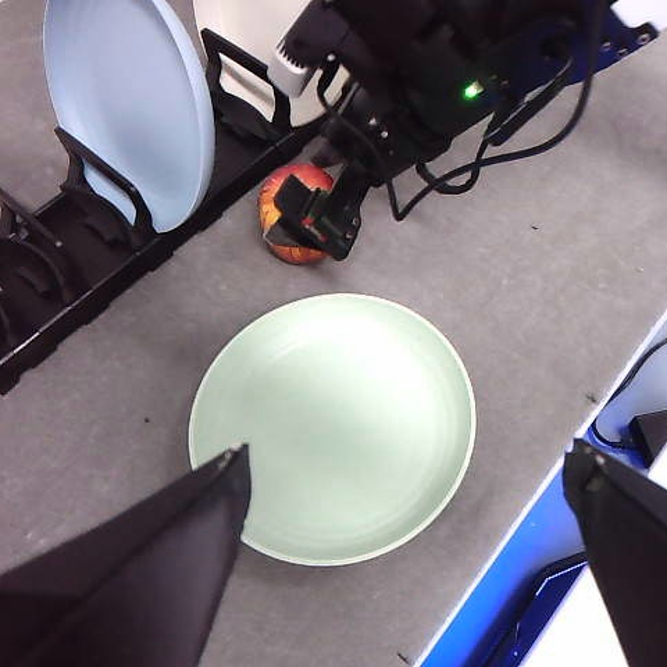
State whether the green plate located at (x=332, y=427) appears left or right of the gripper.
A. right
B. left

B

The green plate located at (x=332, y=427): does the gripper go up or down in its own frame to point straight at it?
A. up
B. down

B

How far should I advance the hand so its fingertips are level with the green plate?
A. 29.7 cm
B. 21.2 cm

A

